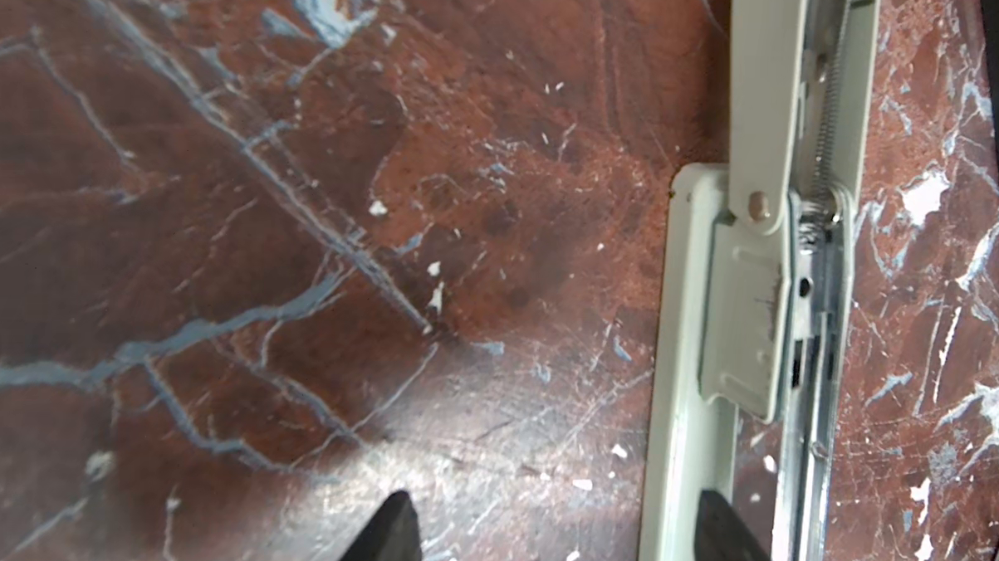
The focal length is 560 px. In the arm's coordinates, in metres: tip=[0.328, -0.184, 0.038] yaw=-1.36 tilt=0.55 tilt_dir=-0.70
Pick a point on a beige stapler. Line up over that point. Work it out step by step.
Beige stapler: at (741, 297)
Spot straight below the gripper: (488, 440)
Gap right in the picture ≈ 0.052 m
Gap up in the picture ≈ 0.029 m
Picture right, in the arm's axes = (cos(yaw), sin(yaw)) = (cos(-1.36), sin(-1.36)) = (0.209, -0.978)
Picture up, in the arm's axes = (-sin(yaw), cos(yaw)) = (0.978, 0.209)
Move = gap right × picture right + gap up × picture up = 0.052 × (0.209, -0.978) + 0.029 × (0.978, 0.209) = (0.039, -0.045) m
New position = tip + move = (0.328, -0.184) + (0.039, -0.045) = (0.367, -0.229) m
Length of the move = √(0.039² + (-0.045)²) = 0.060 m
Lined up already (within 0.02 m)? 0.060 ≥ 0.02, so no
